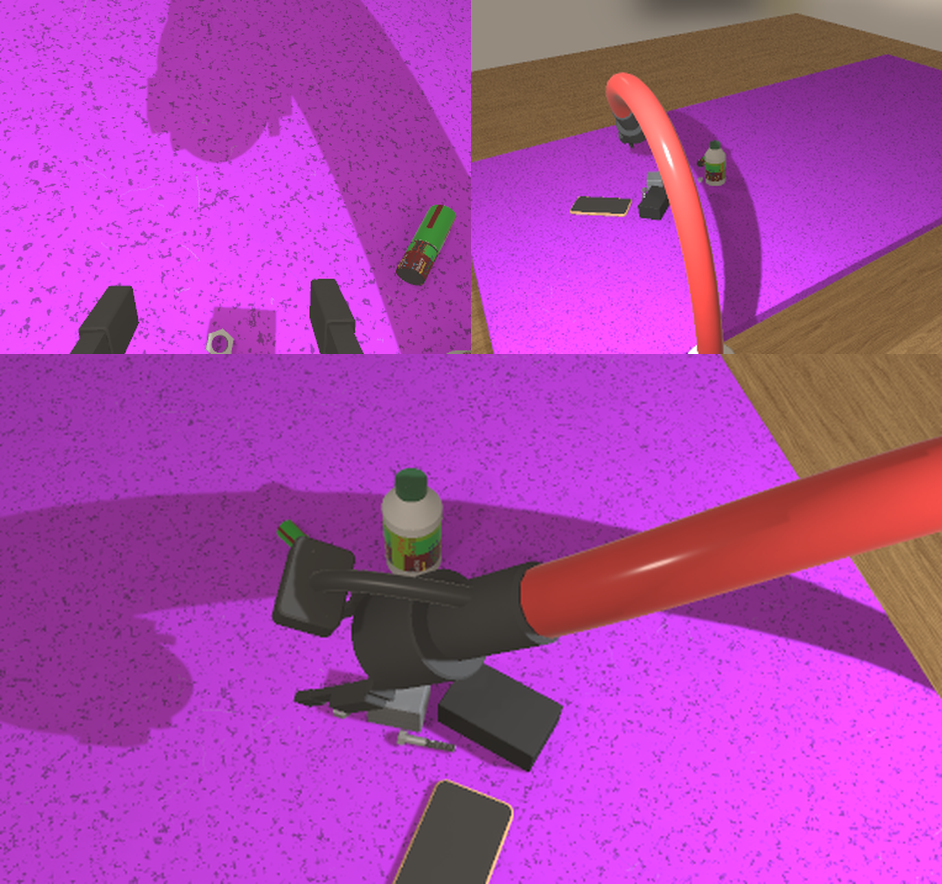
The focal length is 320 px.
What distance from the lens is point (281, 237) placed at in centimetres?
24.5

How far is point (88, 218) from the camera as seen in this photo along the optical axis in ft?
0.760

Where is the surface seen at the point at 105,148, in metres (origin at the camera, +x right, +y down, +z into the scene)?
(-0.102, -0.020, 0.262)

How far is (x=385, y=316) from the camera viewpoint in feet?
0.737

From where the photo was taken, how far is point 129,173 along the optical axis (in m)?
0.254

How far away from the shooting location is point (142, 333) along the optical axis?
0.198 meters

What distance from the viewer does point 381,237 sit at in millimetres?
257

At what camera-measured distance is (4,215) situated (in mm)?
225

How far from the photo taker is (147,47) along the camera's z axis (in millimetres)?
322

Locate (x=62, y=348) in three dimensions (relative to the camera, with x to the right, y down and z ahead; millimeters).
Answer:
(-106, 106, 189)

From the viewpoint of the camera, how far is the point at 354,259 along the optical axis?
244 mm
